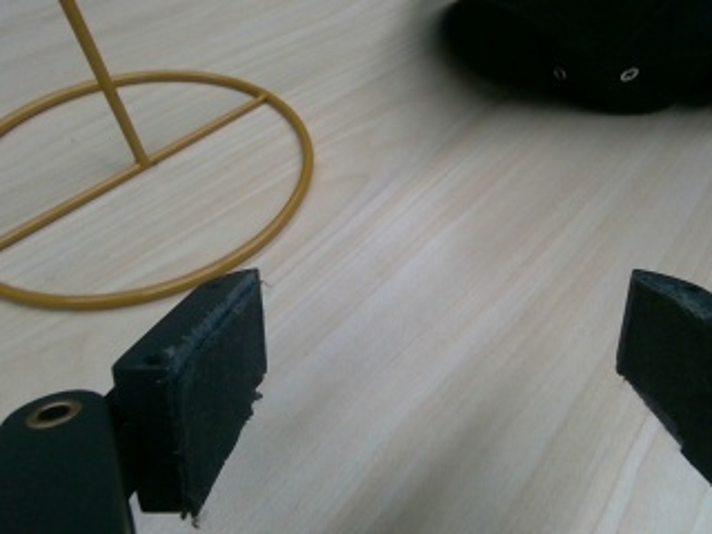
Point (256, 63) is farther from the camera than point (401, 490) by 15.3 centimeters.
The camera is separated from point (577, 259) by 20.1 centimeters.
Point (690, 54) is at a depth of 22.5 centimeters.
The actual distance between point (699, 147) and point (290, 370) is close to 24.4 centimeters.
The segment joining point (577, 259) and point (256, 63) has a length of 22.1 centimeters.
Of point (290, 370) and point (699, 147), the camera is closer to point (290, 370).
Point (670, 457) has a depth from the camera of 14.9 centimeters.
